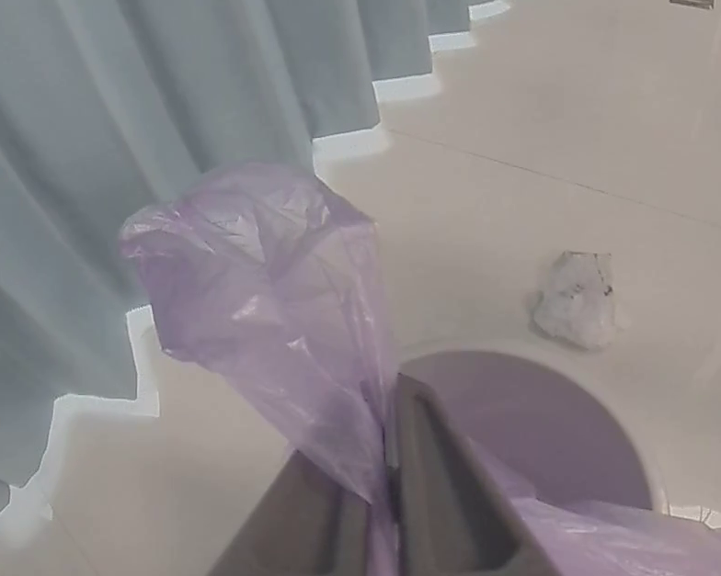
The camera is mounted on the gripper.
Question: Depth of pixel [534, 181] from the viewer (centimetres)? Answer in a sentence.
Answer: The camera sees pixel [534, 181] at a depth of 70.8 centimetres.

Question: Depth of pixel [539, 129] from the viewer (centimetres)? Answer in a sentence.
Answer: The camera sees pixel [539, 129] at a depth of 76.7 centimetres.

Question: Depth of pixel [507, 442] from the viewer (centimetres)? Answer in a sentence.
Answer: The camera sees pixel [507, 442] at a depth of 40.4 centimetres.

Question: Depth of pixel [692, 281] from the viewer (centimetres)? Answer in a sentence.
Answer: The camera sees pixel [692, 281] at a depth of 55.5 centimetres.

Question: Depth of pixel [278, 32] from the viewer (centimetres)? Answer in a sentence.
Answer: The camera sees pixel [278, 32] at a depth of 63.0 centimetres.

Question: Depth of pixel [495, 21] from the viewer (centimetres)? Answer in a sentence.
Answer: The camera sees pixel [495, 21] at a depth of 99.5 centimetres.

